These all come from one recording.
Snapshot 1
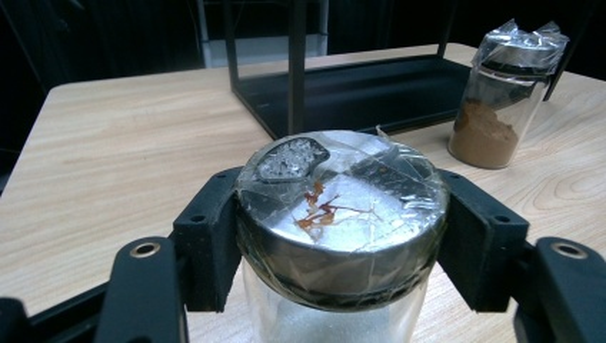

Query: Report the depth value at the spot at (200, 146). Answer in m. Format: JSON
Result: {"result_m": 0.334}
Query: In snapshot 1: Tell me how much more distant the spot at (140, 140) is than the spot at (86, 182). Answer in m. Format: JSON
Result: {"result_m": 0.066}
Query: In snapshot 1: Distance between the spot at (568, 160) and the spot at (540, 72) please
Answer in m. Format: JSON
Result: {"result_m": 0.136}
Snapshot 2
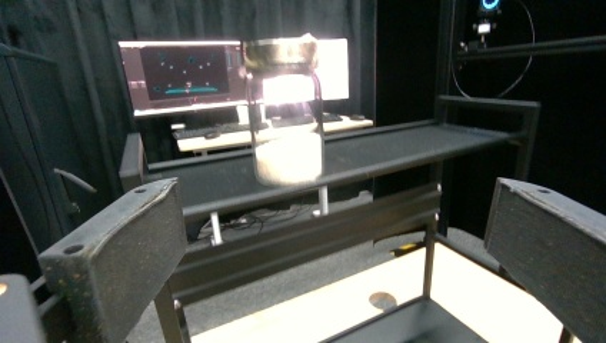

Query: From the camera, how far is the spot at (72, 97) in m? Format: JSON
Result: {"result_m": 1.652}
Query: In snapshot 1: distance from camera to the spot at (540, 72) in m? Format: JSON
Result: {"result_m": 0.238}
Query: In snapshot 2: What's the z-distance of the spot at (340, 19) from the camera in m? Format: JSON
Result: {"result_m": 2.169}
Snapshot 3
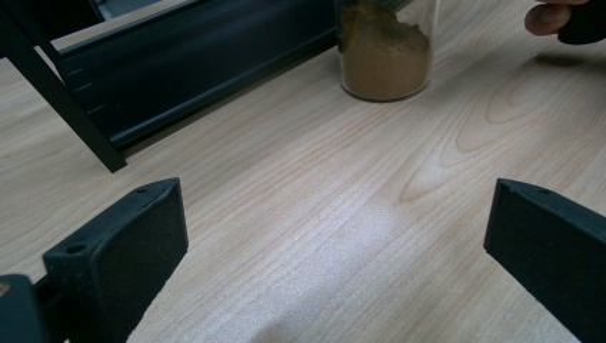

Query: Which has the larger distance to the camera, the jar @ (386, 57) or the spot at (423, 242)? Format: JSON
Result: {"result": "jar @ (386, 57)"}
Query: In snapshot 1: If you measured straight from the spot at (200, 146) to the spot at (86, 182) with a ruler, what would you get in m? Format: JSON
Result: {"result_m": 0.108}
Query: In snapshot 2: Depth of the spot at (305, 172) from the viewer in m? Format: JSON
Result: {"result_m": 0.228}
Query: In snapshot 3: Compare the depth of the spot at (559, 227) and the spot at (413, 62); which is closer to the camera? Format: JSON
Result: {"result": "spot at (559, 227)"}
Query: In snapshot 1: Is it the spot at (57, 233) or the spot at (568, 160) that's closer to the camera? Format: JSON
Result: {"result": "spot at (57, 233)"}
